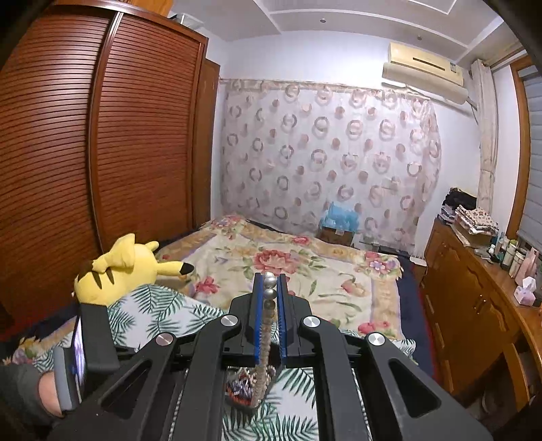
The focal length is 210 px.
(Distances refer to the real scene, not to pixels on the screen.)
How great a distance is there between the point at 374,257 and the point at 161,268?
4.134ft

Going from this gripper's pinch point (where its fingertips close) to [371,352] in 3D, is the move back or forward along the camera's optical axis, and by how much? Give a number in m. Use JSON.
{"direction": "back", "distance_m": 0.072}

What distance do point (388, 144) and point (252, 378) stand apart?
201.1 cm

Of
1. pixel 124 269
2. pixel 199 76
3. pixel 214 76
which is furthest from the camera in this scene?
pixel 214 76

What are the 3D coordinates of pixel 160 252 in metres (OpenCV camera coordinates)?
(-0.586, 0.124, 1.001)

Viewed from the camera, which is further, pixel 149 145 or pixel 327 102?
pixel 327 102

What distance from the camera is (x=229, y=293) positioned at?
2.895 ft

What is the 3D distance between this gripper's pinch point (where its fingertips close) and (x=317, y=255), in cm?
119.8

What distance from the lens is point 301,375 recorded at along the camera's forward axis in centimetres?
30.6

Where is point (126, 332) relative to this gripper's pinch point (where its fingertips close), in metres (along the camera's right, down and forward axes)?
(-0.310, 0.188, 0.201)

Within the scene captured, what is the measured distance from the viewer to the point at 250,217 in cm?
238.3

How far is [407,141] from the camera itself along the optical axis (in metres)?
1.50

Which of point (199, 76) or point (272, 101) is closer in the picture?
point (199, 76)

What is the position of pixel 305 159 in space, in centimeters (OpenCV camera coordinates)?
(35.0, -67.9, 194.9)

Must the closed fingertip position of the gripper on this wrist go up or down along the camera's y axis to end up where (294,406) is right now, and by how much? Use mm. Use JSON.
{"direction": "down", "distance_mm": 251}

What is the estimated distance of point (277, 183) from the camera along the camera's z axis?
2.13 m

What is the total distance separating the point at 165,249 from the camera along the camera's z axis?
105.1 cm

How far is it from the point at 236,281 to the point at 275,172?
1.42 m

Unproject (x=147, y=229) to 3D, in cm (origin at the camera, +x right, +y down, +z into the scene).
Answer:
(-71.8, 0.1, 107.9)

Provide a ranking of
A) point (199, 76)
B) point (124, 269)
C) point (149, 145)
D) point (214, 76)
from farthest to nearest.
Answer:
point (214, 76)
point (199, 76)
point (149, 145)
point (124, 269)

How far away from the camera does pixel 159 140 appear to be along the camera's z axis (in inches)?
39.26

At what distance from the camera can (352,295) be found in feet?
3.08

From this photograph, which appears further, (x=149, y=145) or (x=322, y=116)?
(x=322, y=116)

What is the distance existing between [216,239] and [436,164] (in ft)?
6.69

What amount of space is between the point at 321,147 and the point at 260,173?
70.3 cm

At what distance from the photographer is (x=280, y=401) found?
0.26 metres

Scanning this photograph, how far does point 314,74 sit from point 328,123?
55.2cm
